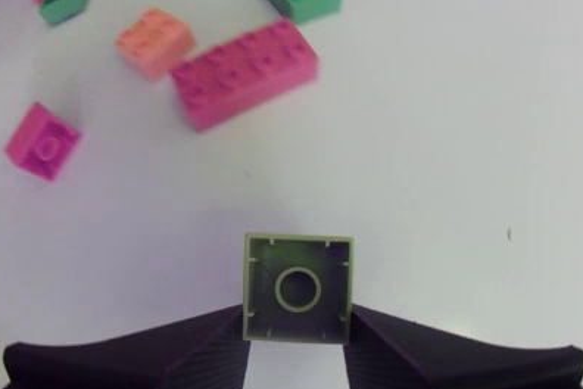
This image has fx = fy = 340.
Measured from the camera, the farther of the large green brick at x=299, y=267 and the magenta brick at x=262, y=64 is the magenta brick.
